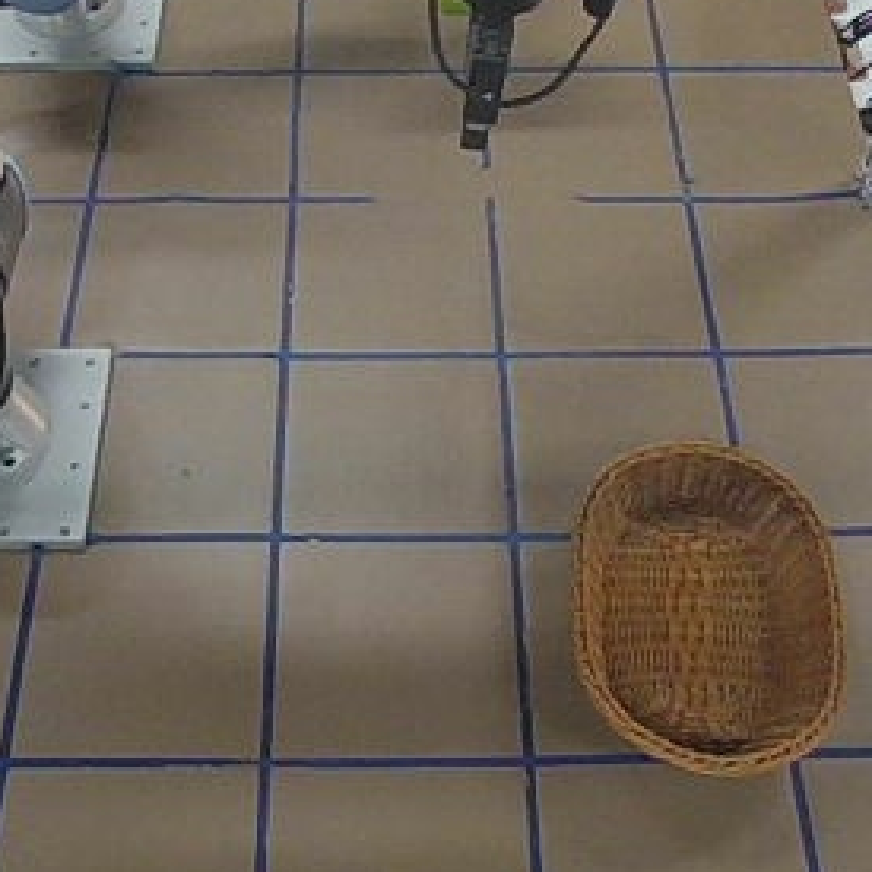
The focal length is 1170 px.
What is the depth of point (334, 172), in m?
1.450
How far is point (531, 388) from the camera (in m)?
1.273
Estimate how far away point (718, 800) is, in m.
1.042
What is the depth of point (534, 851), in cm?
102.3
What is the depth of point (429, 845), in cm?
102.6
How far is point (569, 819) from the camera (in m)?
1.034
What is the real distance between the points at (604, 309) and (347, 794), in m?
0.644
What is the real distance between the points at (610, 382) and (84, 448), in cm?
56.9
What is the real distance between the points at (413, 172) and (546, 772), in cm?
79.5
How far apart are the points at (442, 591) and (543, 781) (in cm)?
21.6
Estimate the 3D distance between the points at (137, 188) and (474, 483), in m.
0.589
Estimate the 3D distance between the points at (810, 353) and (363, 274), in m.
0.511
